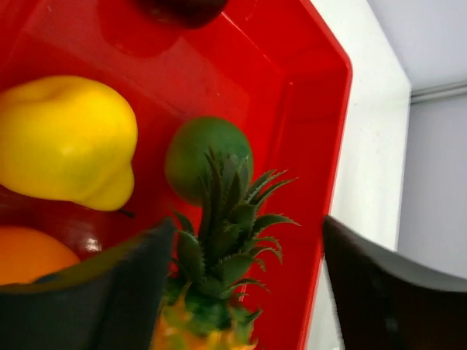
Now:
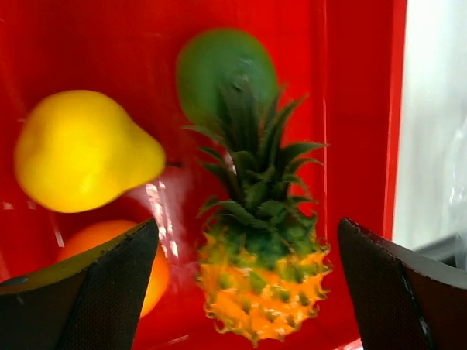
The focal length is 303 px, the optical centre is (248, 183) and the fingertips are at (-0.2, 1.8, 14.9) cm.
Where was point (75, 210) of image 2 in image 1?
[17, 187]
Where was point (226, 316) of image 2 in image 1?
out of view
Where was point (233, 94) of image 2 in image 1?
[227, 162]
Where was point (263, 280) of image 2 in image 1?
out of view
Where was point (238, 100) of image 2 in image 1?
[230, 166]
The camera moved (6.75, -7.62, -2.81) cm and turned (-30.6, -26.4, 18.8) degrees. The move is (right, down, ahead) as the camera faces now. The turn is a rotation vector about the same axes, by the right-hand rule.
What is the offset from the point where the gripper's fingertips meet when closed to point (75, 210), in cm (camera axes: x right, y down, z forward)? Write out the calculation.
In image 1: (17, 187)
Lens distortion: small
Without the rotation = (17, 187) rotated by (30.6, 26.4, -18.8) degrees = (167, 76)
Disparity in y = 76 - 210 = -134 px
Pixels from centre = 76 - 183 = -107 px
Depth = (focal length * move down - pixels from centre * move ahead) / disparity = (303 * (-7.62) - (-107) * (-2.81)) / (-134) = (-2308.86 - 300.67) / (-134) = -2609.53 / (-134) = 19.5 cm
Right of the camera = (x - centre x) * depth / focal length = (75 - 248) * 19.5 / 303 = -11.1 cm
Down from the camera = (y - centre y) * depth / focal length = (210 - 183) * 19.5 / 303 = 1.7 cm
Offset = (right, down, depth) - fingertips = (-11.1, 1.7, 19.5) - (-0.2, 1.8, 14.9) = (-10.9, -0.1, 4.6) cm
Between the fingers? no
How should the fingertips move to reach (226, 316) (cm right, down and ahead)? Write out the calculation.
In image 1: out of view, so can't triangulate
Depth: about 21.0 cm
Right of the camera = (x - centre x) * depth / focal length = (226 - 248) * 21.0 / 303 = -1.5 cm
Down from the camera = (y - centre y) * depth / focal length = (316 - 183) * 21.0 / 303 = 9.2 cm
Offset = (right, down, depth) - fingertips = (-1.5, 9.2, 21.0) - (-0.2, 1.8, 14.9) = (-1.3, 7.4, 6.1) cm
Between the fingers? no
